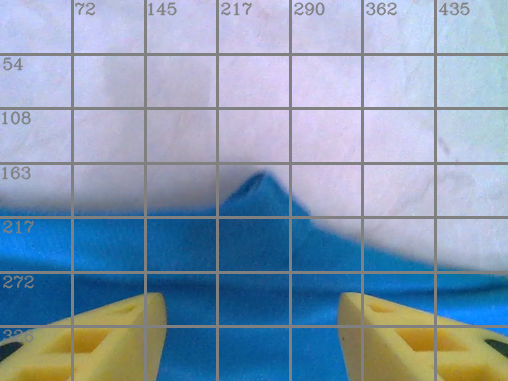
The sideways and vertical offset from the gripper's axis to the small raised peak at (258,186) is 2 mm to the right and 26 mm up.
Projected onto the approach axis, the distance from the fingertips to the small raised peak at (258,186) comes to 31 mm.
